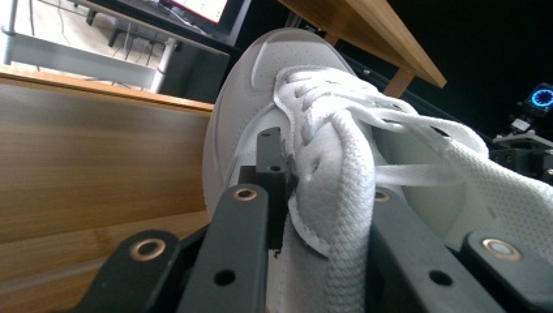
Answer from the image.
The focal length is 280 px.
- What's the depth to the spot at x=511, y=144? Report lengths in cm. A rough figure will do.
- 32 cm
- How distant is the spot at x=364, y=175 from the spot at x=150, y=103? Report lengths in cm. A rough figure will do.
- 32 cm
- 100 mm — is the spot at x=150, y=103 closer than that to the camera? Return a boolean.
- false
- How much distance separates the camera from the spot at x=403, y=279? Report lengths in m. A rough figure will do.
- 0.05 m
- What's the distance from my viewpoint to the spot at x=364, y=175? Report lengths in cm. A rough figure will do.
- 7 cm
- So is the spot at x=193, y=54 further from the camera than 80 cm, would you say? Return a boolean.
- true
